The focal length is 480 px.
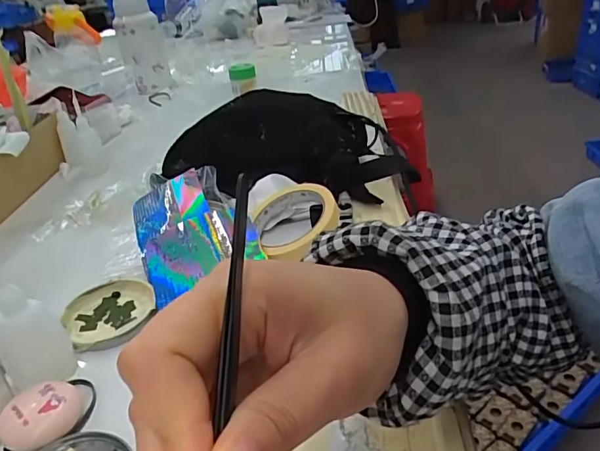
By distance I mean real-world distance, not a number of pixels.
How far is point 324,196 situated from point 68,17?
3.786 feet

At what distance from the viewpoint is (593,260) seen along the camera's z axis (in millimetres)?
285

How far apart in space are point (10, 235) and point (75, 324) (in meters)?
0.222

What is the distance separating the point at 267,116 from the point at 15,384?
425 millimetres

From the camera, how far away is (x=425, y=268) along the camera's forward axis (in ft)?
0.679

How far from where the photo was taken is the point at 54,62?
117.7 centimetres

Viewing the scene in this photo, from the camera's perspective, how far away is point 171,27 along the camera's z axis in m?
2.087

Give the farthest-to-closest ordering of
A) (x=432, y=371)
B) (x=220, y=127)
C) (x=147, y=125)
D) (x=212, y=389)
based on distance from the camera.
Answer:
1. (x=147, y=125)
2. (x=220, y=127)
3. (x=432, y=371)
4. (x=212, y=389)

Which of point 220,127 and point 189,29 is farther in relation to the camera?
point 189,29

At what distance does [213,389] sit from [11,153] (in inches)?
23.13

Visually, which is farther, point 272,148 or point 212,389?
point 272,148

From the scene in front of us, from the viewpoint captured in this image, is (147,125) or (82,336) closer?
(82,336)

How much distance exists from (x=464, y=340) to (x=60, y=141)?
708mm

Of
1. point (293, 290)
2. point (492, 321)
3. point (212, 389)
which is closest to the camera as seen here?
point (212, 389)

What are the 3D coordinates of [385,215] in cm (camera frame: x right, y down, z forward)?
(9.3, -1.0, 52.0)

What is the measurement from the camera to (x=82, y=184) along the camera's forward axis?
28.99 inches

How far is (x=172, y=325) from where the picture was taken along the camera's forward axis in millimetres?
130

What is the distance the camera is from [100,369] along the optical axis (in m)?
0.358

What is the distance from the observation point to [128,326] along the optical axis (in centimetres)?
39.9

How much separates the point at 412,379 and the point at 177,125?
3.665 ft

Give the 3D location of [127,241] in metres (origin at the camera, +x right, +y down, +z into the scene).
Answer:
(-0.186, 0.017, 0.517)

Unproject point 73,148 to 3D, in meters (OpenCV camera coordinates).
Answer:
(-0.350, -0.119, 0.740)

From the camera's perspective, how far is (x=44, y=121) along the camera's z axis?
0.710 metres
